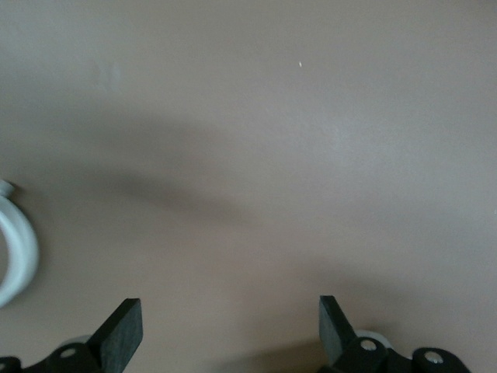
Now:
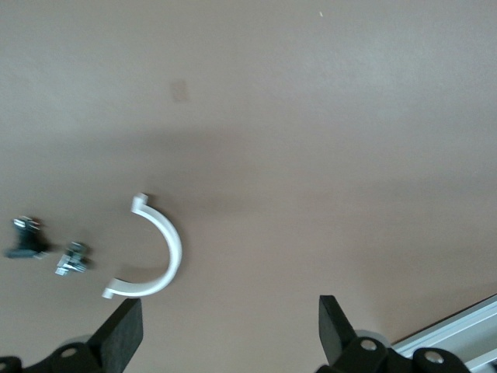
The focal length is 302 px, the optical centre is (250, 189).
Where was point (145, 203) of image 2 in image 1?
[5, 196]
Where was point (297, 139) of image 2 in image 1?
[226, 188]
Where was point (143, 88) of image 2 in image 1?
[58, 52]
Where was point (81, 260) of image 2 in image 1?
out of view
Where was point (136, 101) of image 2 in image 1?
[42, 63]
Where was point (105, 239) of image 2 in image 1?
out of view
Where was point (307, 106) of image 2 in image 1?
[250, 157]
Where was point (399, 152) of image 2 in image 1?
[329, 244]
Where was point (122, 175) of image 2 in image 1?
out of view
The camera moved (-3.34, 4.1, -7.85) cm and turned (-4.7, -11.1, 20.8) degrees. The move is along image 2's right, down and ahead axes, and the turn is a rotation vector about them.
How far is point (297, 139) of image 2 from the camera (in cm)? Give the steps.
In image 1: (226, 188)
Lens distortion: small
Without the rotation = (226, 188) rotated by (4.7, 11.1, -20.8) degrees = (280, 162)
Parallax in y = 162 − 139 = 23 px
Pixels from centre = 162 − 189 = -27 px
Depth = (focal length × move down − pixels from centre × move ahead) / parallax = (302 × 4.1 − (-27) × (-7.85)) / 23 = (1238.2 − 211.95) / 23 = 1026.25 / 23 = 44.6 cm
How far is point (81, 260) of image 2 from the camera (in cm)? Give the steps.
In image 1: out of view, so can't triangulate
Estimated depth ≈ 50.3 cm
